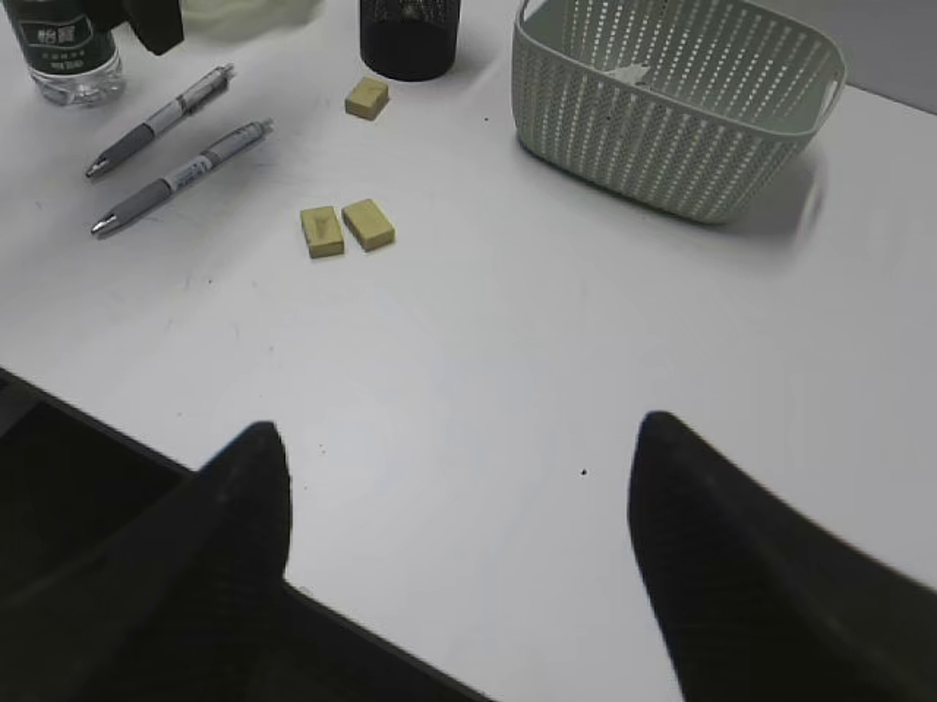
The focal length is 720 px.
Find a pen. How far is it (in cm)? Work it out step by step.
Pixel: (161, 190)
Opposite edges: (92, 234), (271, 120)
Span in pixels = √((271 - 92)² + (234 - 120)²) = 212 px
Actual span ≈ 14.6 cm
Distance = focal length × actual span / span in pixels = 720 × 14.6 / 212 = 49.6 cm
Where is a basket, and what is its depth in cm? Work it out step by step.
Pixel: (675, 103)
Opposite edges: (514, 111), (830, 111)
Span in pixels = 830 - 514 = 316 px
Actual span ≈ 20.1 cm
Distance = focal length × actual span / span in pixels = 720 × 20.1 / 316 = 45.8 cm
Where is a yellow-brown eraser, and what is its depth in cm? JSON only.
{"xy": [366, 220], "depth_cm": 45.7}
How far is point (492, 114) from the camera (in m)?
0.555
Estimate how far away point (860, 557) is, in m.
0.079
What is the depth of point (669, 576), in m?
0.105
